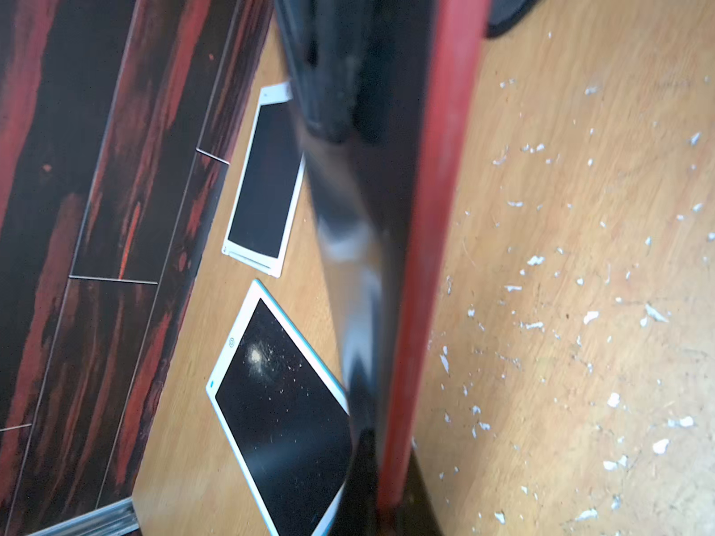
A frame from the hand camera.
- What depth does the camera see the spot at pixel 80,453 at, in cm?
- 54.1 cm.
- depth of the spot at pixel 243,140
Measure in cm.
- 48.2 cm.
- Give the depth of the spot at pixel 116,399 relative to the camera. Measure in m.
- 0.552 m.
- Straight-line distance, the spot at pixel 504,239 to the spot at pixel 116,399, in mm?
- 668 mm.
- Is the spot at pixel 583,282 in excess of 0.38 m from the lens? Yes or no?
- No.
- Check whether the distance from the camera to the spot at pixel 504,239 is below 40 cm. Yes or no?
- Yes.
